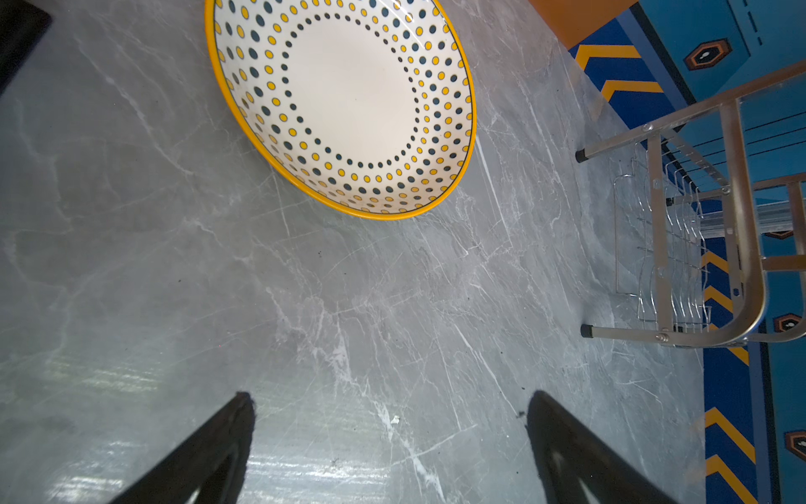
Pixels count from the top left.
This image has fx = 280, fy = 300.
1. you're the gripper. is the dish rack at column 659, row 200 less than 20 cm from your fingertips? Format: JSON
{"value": false}
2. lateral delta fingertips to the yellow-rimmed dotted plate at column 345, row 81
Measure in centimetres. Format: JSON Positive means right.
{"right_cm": -3.8}
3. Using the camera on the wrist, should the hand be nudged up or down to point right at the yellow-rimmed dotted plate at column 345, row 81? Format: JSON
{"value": "up"}
